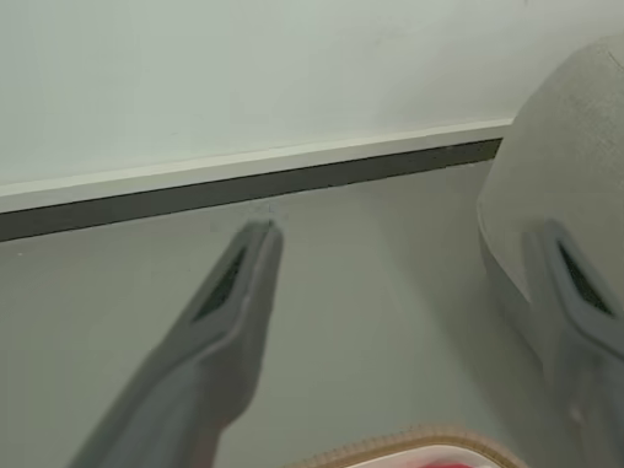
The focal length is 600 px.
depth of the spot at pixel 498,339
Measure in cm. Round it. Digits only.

65

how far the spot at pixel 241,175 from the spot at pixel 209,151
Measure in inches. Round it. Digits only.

2

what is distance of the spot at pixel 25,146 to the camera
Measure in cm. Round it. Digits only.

61

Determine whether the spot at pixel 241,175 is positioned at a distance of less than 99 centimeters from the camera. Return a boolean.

true

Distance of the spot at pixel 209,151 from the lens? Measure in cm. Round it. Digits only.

69

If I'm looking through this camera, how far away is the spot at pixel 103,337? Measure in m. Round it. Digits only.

0.60

